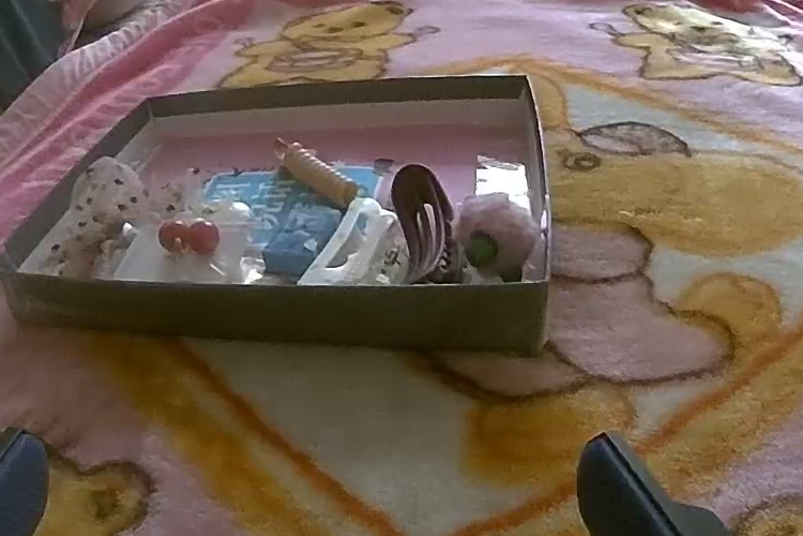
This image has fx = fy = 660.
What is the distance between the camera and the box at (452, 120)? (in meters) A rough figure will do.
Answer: 0.46
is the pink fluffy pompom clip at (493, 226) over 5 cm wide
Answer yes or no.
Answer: No
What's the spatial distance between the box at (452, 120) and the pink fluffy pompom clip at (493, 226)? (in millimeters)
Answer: 195
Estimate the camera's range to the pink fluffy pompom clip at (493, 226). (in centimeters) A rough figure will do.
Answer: 29
